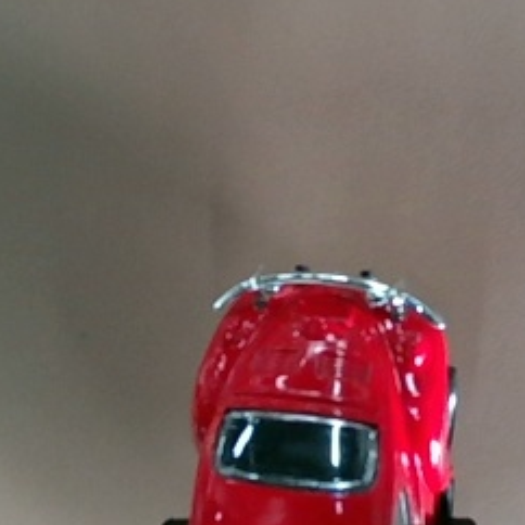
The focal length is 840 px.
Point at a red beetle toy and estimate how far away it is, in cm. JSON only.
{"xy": [326, 382], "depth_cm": 12.8}
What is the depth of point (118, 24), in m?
0.172
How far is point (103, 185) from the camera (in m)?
0.182
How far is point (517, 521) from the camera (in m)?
0.178
